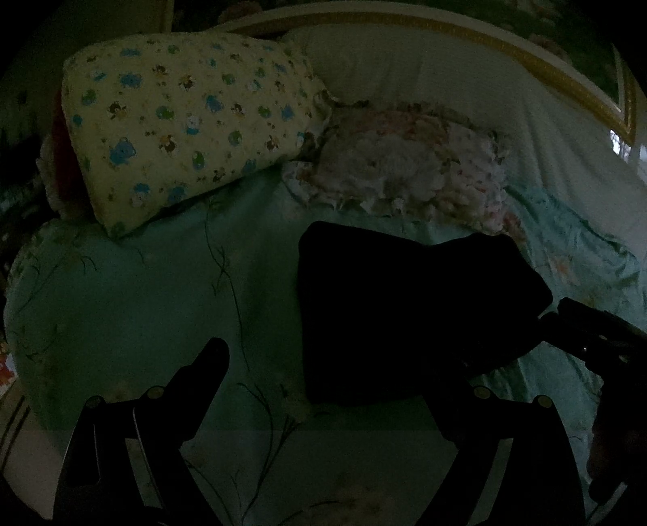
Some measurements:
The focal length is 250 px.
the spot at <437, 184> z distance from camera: 14.5 in
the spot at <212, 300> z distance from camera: 9.3 in
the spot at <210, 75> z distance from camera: 10.7 in
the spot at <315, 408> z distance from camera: 6.6 in
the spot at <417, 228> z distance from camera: 14.0 in
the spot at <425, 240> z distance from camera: 13.1 in
